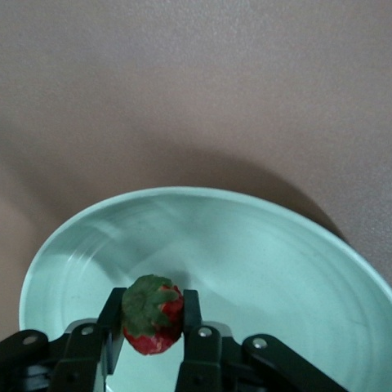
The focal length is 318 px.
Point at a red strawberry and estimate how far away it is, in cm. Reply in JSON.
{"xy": [152, 317], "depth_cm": 13.6}
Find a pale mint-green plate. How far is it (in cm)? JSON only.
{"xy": [278, 270], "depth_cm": 15.3}
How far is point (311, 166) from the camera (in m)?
0.138
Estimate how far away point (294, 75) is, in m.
0.129
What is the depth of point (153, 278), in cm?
15.2
